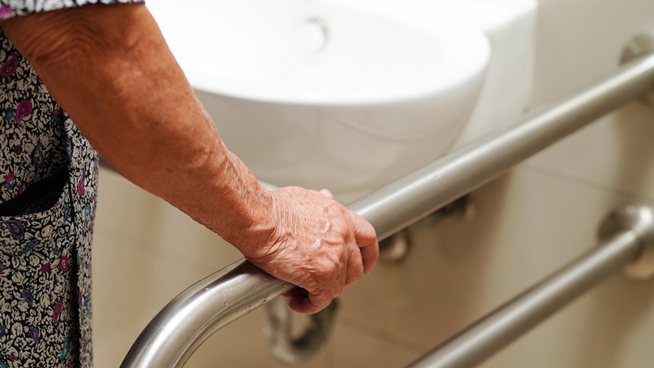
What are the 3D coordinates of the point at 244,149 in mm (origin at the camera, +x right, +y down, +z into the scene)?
(-74, -31, 847)

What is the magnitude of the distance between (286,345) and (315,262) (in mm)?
730

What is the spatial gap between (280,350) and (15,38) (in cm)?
90

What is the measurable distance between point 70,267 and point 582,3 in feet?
2.06

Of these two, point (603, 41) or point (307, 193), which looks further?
point (603, 41)

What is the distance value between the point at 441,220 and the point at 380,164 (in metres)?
0.36

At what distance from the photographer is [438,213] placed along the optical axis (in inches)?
45.7

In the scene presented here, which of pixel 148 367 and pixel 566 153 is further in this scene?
pixel 566 153

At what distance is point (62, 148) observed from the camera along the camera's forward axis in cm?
63

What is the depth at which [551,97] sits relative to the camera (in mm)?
1069

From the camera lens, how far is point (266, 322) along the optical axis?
138cm

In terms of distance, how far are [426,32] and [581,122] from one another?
0.67 feet

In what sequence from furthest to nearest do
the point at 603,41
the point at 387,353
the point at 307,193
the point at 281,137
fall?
1. the point at 387,353
2. the point at 603,41
3. the point at 281,137
4. the point at 307,193

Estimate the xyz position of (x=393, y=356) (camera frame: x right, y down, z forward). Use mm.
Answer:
(94, 243, 1331)

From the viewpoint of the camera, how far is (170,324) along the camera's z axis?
533 millimetres

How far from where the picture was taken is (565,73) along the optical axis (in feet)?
3.45

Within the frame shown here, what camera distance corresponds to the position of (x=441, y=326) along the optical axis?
127 cm

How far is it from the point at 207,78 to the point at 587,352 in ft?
2.00

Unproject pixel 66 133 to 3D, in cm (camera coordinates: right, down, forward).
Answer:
(-17, -3, 61)

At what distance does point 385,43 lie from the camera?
3.34ft

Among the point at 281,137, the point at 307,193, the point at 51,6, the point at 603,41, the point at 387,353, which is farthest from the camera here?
the point at 387,353

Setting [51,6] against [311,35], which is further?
[311,35]

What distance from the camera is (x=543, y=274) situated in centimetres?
116
